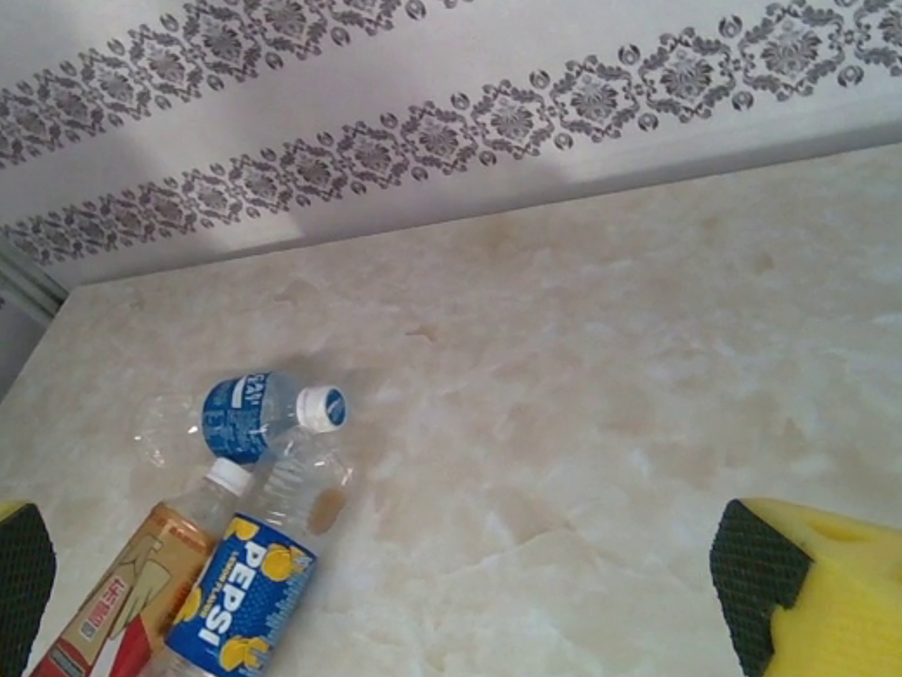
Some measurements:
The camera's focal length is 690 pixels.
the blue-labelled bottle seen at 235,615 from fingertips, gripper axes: Left by 77 mm, down by 248 mm, forward by 179 mm.
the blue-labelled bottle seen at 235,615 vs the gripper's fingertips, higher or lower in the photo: Lower.
